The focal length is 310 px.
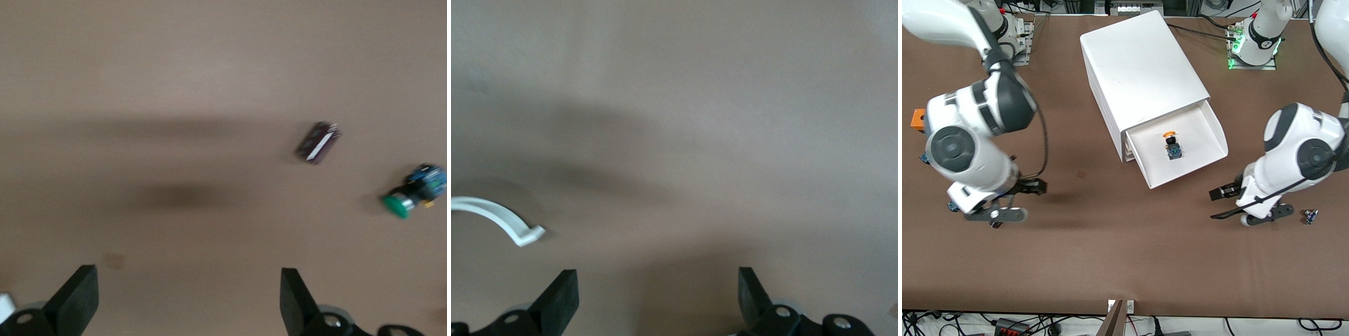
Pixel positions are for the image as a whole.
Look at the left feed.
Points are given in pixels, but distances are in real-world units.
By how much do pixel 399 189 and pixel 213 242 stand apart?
0.874ft

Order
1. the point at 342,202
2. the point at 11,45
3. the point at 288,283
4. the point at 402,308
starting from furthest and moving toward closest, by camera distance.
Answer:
the point at 402,308 > the point at 342,202 > the point at 11,45 > the point at 288,283

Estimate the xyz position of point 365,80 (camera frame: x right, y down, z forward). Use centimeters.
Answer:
(18.4, -11.3, 40.7)

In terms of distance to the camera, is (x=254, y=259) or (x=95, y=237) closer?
(x=95, y=237)

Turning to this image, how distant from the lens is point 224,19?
14.83 inches

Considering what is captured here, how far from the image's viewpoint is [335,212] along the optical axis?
443 mm

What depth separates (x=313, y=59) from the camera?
1.299 ft

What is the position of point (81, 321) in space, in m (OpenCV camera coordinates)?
(-0.061, 0.066, 0.133)

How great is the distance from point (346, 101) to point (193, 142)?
0.681ft

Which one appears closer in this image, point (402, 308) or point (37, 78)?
point (37, 78)

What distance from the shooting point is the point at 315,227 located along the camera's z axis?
0.445 meters

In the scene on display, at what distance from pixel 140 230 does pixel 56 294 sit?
0.309m

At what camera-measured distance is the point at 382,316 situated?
486mm

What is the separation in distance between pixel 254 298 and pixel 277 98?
0.946 feet

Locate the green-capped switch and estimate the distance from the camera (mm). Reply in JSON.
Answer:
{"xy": [412, 193], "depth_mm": 422}

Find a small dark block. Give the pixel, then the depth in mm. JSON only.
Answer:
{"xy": [316, 141], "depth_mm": 396}

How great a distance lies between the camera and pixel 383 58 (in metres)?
0.403

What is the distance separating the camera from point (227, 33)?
38.0 centimetres

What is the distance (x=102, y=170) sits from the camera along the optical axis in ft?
1.320
